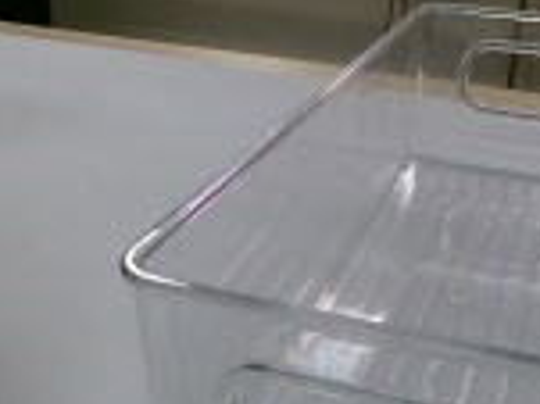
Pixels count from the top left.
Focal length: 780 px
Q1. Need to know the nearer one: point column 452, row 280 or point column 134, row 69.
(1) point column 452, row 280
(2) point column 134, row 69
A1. 1

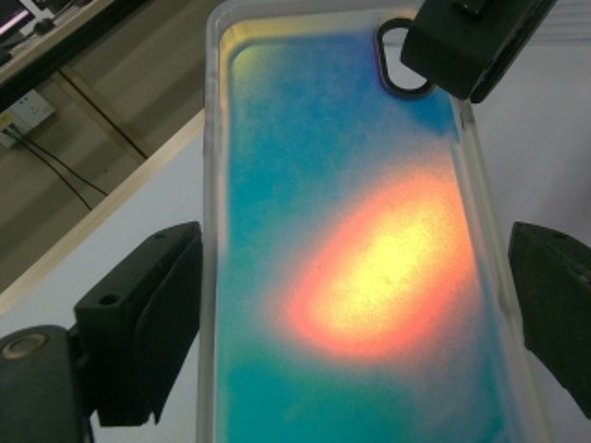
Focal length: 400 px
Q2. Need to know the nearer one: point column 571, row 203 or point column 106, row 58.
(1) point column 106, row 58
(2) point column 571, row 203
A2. 2

